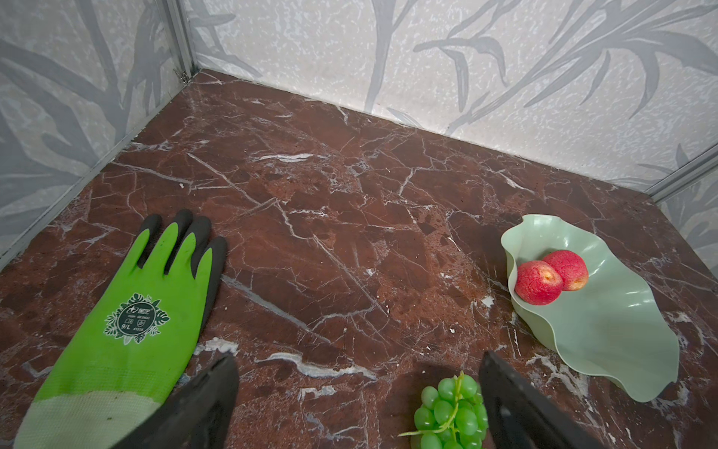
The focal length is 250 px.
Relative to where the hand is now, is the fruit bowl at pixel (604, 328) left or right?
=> Right
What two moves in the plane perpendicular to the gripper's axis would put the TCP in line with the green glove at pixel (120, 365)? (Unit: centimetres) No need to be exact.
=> 20 centimetres to the left / 11 centimetres down
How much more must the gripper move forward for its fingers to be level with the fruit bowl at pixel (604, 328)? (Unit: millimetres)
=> 190 millimetres
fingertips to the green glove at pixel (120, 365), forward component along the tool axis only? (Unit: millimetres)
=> 83 millimetres
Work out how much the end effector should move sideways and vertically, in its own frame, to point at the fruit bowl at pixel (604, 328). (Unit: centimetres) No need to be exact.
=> 35 centimetres to the right / 20 centimetres down
